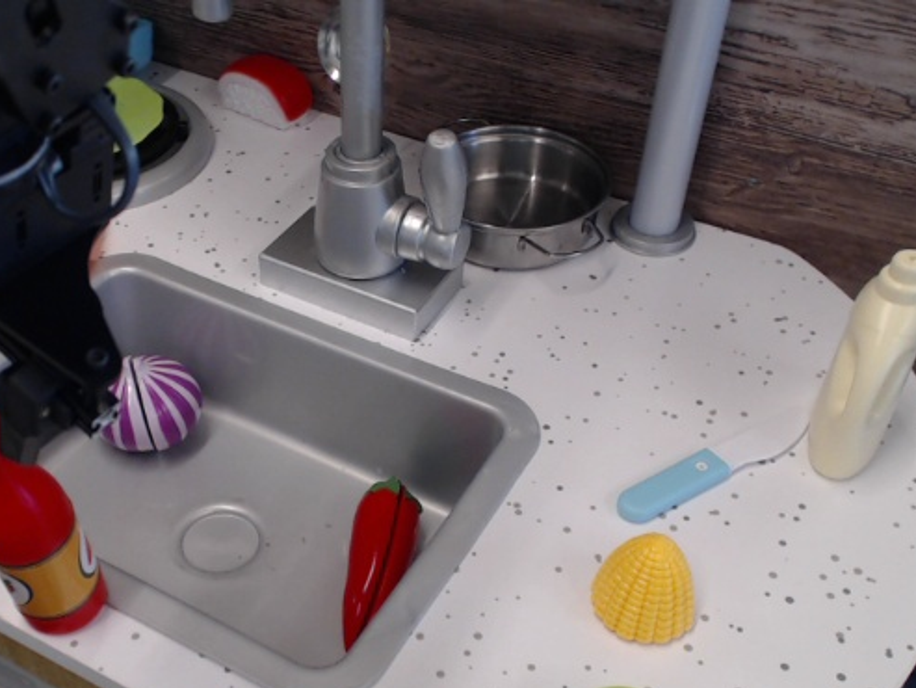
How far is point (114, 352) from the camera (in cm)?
28.2
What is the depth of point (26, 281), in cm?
28.5
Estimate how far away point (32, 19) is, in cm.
22.2
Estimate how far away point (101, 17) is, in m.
0.23
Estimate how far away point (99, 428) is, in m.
0.30
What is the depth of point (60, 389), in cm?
29.2
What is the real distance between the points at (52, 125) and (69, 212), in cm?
4.6
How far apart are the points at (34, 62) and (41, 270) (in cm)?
7.9
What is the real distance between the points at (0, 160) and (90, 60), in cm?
3.0
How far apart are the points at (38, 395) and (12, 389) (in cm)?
0.7
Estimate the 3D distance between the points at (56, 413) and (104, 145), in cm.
7.2
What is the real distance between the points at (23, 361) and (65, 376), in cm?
1.5
